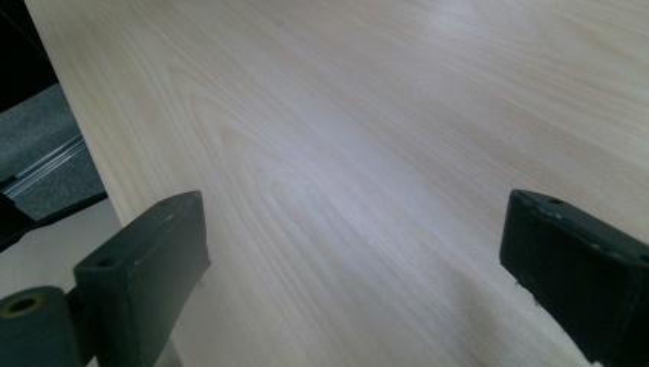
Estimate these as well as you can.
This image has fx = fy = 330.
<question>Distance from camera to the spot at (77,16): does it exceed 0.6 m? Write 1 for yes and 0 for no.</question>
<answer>0</answer>
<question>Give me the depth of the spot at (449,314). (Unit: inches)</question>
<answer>It's 4.8 in away.</answer>
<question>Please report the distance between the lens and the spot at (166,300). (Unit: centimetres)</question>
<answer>7.5 cm.</answer>
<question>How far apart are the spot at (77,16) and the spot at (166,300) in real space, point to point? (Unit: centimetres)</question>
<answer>About 34.5 cm.</answer>
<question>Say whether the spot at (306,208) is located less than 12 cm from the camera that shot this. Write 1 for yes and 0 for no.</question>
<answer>0</answer>
